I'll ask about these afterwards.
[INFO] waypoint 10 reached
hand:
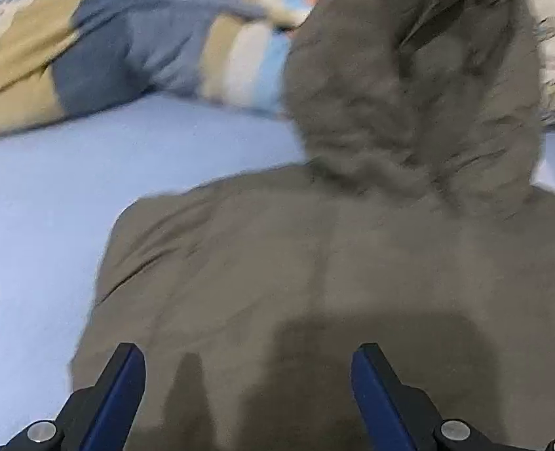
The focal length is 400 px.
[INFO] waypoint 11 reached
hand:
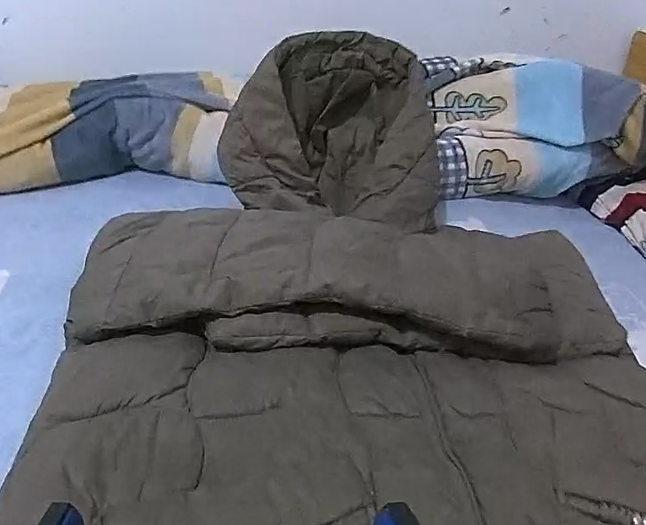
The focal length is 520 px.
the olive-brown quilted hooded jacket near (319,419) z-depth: 30 cm
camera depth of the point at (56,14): 98 cm
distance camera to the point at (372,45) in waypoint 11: 65 cm
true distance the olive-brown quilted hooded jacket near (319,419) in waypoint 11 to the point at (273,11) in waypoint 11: 102 cm
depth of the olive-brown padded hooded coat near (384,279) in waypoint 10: 19 cm
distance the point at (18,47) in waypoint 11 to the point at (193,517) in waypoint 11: 117 cm
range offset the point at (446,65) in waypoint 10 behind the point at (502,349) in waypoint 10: 18 cm
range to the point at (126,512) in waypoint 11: 23 cm
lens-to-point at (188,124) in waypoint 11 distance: 71 cm
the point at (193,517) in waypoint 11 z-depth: 24 cm
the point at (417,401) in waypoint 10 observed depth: 8 cm
